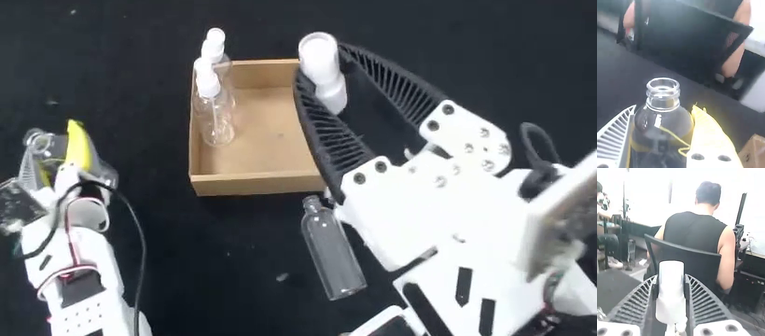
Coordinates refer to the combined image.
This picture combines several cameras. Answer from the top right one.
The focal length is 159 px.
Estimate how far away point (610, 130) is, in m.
0.096
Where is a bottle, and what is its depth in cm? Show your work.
Location: (658, 119)
Opposite edges: (632, 122), (693, 122)
Apparent size = 693 - 632 = 61 px
Physical size ≈ 4.2 cm
Depth = focal length · physical size / apparent size = 159 · 4.2 / 61 = 10.9 cm
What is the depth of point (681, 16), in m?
0.561
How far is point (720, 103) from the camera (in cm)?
39.0
